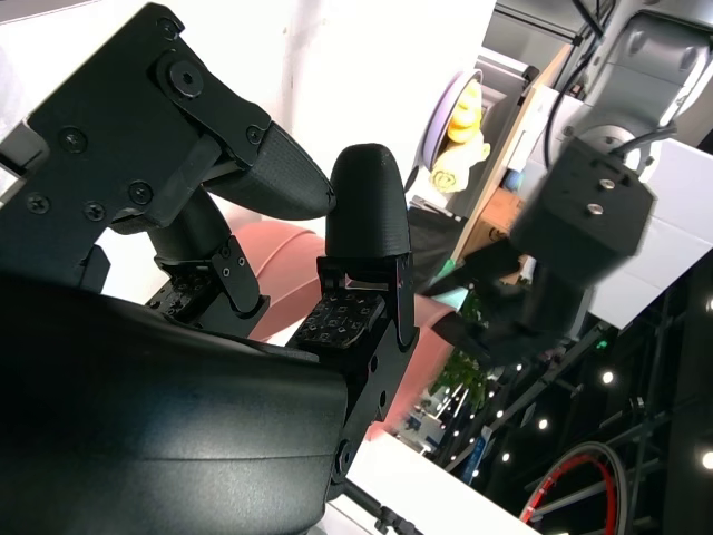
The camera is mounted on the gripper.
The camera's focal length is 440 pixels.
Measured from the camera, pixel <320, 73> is 1.3 feet away.
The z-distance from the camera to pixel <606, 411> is 14.0 feet.
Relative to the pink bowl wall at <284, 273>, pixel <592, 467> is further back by 12.2 feet.
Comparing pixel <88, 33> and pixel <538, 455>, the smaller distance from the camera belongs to pixel <88, 33>.
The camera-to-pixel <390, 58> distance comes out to 1.6 feet.
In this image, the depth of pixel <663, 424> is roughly 11.2 feet.
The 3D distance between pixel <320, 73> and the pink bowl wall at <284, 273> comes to 0.6 feet.
